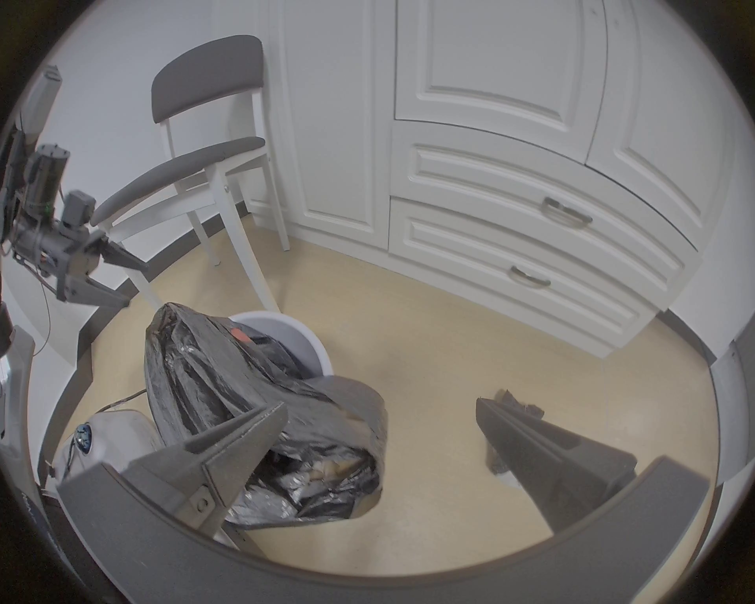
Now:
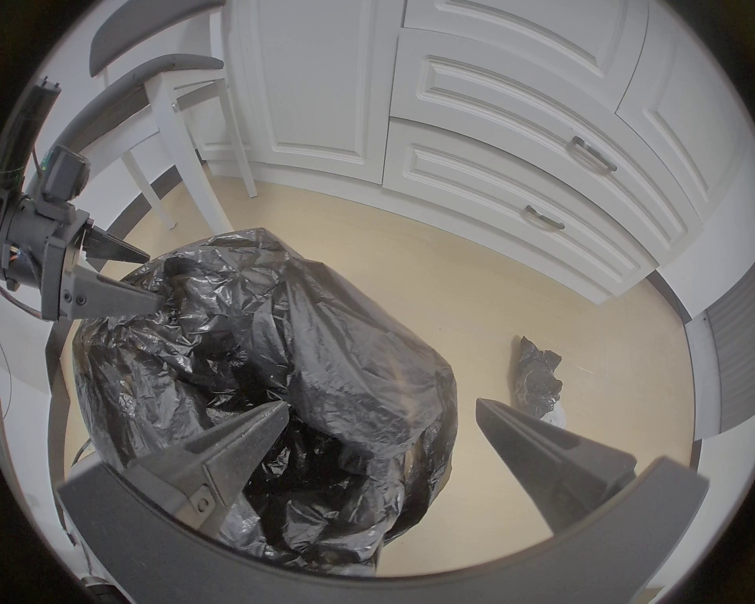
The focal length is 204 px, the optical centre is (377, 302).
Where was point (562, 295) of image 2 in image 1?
[559, 350]
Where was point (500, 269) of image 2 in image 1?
[492, 326]
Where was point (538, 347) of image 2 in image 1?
[524, 400]
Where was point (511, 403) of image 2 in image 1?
[487, 452]
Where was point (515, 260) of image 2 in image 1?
[510, 317]
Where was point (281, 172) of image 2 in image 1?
[310, 232]
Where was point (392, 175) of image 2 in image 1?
[396, 243]
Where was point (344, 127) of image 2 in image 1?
[357, 203]
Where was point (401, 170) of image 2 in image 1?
[402, 239]
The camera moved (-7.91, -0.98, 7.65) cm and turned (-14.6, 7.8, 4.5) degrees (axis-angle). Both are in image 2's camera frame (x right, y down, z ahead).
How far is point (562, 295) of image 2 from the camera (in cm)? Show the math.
Same point in image 1: (559, 350)
Lens distortion: too large to triangulate
Depth ≈ 48.2 cm
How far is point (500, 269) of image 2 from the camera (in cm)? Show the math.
Same point in image 1: (492, 326)
Lens distortion: too large to triangulate
Depth ≈ 49.9 cm
